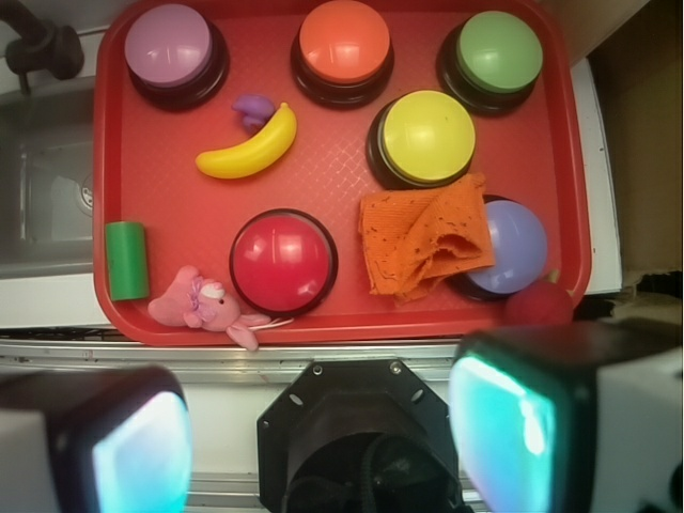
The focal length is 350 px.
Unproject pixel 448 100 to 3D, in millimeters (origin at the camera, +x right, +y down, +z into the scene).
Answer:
(94, -122, 263)

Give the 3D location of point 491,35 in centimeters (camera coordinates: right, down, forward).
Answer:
(13.3, -18.0, 26.6)

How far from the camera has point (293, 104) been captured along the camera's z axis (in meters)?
0.296

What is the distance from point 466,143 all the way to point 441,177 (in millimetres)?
33

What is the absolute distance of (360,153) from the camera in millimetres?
294

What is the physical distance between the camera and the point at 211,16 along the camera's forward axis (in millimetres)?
297

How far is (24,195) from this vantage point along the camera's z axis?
289mm

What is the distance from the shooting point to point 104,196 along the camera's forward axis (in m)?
0.276

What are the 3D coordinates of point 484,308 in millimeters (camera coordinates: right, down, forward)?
(132, 38, 288)

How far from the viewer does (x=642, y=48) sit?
27.8cm

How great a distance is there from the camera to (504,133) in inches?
11.98

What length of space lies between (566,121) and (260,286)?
300 mm

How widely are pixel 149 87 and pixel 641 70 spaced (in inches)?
17.08

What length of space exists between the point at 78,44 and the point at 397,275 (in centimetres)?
34.2

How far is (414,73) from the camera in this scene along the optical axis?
29.9 centimetres

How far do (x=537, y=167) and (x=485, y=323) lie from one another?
0.148m

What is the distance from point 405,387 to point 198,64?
0.963 ft

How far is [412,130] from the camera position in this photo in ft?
0.854
